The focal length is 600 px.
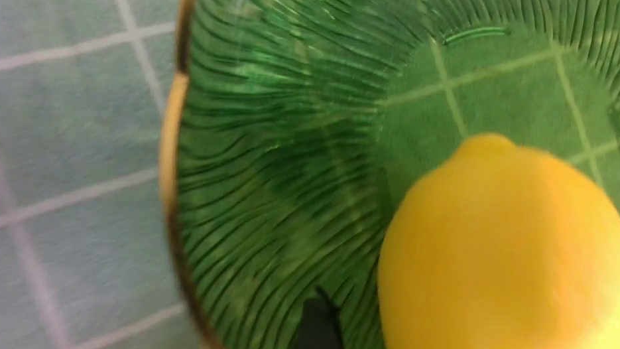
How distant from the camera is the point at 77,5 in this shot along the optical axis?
0.595 feet

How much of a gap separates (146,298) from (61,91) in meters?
0.067

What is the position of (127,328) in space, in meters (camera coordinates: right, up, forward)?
(-0.054, -0.046, 0.175)

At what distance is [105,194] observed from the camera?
0.178 metres

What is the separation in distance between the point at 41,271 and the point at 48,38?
0.069 m

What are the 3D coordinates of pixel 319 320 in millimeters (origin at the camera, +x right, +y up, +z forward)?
(2, -25, 102)

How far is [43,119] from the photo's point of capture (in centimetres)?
17.4

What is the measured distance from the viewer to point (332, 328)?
0.325ft

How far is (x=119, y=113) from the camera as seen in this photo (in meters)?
0.182

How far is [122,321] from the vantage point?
17.4 cm

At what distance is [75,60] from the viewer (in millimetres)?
180

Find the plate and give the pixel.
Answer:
(284, 146)

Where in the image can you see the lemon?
[509, 278]

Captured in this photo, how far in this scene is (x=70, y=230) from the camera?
0.174 metres

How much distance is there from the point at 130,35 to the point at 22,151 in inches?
1.90
